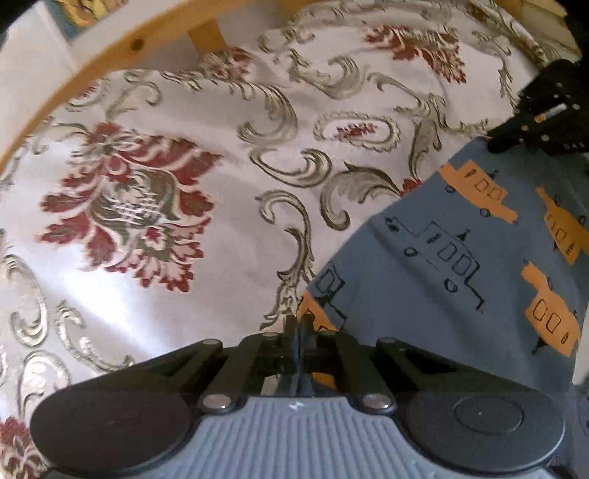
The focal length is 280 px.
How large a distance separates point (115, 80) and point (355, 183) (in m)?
0.298

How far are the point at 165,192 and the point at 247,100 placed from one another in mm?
120

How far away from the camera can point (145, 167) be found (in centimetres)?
19.5

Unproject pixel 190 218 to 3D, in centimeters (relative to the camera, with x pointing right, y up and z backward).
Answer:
(-8.0, 2.8, -19.1)

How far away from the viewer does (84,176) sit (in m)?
0.174

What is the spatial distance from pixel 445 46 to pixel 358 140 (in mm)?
235

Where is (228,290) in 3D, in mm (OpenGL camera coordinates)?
(-48, -24, -185)

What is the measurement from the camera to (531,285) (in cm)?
15.1

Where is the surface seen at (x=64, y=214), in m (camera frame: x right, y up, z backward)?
(-0.183, 0.033, -0.154)

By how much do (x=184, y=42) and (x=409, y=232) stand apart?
0.428 metres

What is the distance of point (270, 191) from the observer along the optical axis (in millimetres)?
195

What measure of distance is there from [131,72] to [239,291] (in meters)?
0.289

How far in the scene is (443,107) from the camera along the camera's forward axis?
0.238m

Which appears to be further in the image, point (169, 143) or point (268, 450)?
point (169, 143)

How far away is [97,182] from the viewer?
17.6 cm

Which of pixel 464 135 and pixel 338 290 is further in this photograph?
pixel 464 135

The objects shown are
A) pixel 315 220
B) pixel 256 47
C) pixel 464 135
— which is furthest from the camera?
pixel 256 47

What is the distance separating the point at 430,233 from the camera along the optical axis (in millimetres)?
198

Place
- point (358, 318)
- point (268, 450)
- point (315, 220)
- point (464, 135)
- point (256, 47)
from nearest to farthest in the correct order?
point (268, 450) < point (358, 318) < point (315, 220) < point (464, 135) < point (256, 47)

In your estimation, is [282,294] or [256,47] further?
[256,47]

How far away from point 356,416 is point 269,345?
52 millimetres

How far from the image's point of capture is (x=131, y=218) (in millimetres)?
178

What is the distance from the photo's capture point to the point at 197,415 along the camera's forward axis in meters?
0.052
